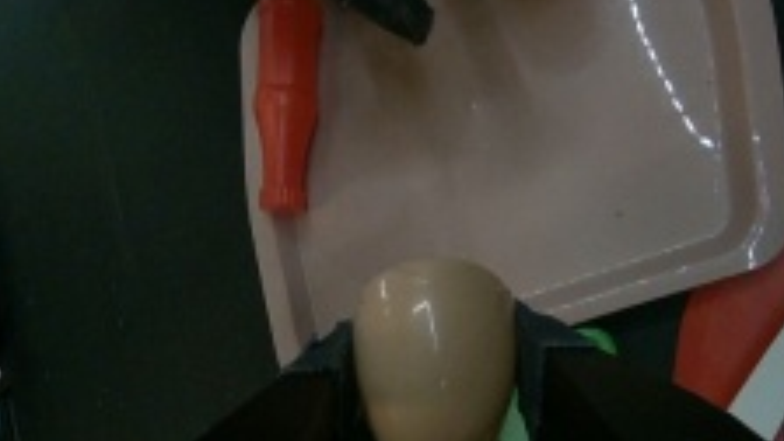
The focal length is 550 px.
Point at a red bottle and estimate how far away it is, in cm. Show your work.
Position in the image: (281, 96)
Opposite edges: (258, 100), (318, 103)
Size in pixels = sqrt((318 - 258)**2 + (103 - 100)**2) = 60 px
True size ~ 3.3 cm
Depth = focal length * true size / size in pixels = 550 * 3.3 / 60 = 30.2 cm
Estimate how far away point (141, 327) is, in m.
0.356
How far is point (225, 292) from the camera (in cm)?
33.7
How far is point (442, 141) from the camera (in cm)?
31.1
